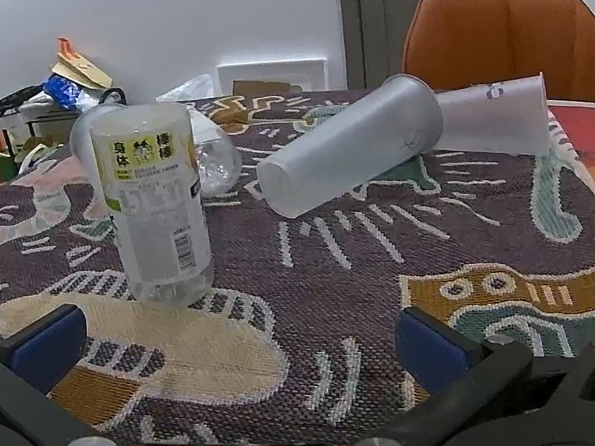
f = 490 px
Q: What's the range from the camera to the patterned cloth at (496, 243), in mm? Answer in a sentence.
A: From the lens, the patterned cloth at (496, 243) is about 318mm away.
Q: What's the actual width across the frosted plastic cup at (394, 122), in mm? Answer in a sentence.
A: Measured across, the frosted plastic cup at (394, 122) comes to 65mm.
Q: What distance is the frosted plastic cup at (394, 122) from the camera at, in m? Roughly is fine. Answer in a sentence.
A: In camera coordinates, the frosted plastic cup at (394, 122) has a depth of 0.42m.
